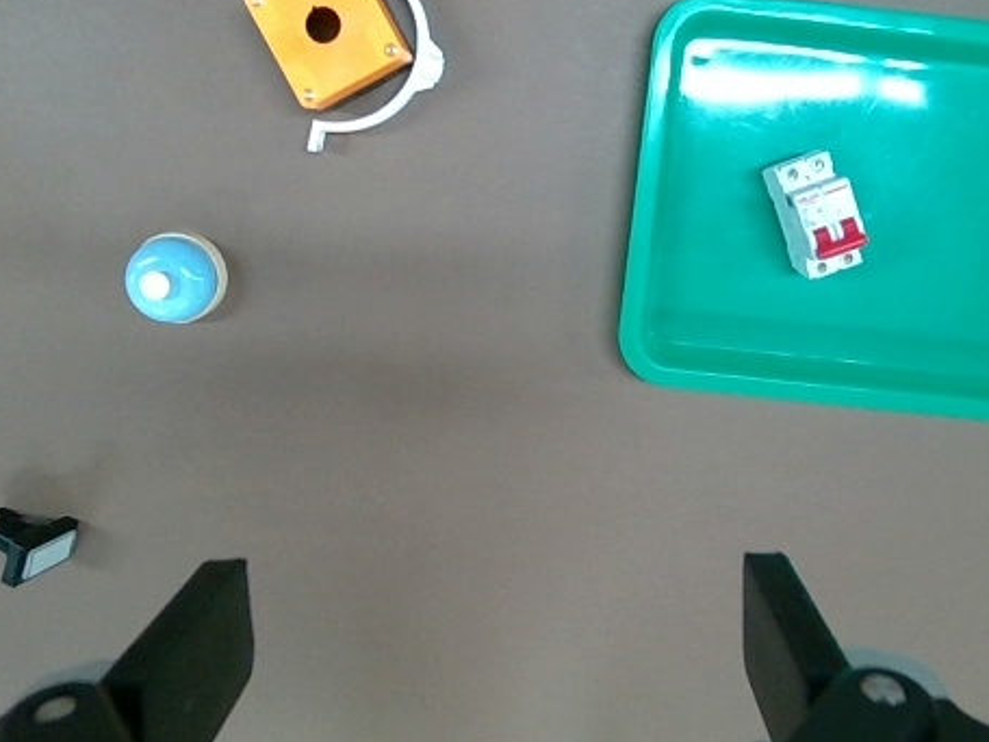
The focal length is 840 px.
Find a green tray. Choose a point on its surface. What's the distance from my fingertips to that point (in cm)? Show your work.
Where the fingertips would meet: pixel (496, 571), depth ≈ 16.4 cm
Green tray: pixel (987, 142), depth ≈ 56.9 cm
Forward = object depth − fingertip depth = 56.9 − 16.4 = 40.5 cm
Right of the fingertips ≈ 30.8 cm
Down from the fingertips ≈ -14.4 cm
Total distance = √(forward² + right² + down²) = √(40.5² + 30.8² + (-14.4)²) = 52.9 cm
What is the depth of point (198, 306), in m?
0.573
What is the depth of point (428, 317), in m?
0.601
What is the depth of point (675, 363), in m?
0.581
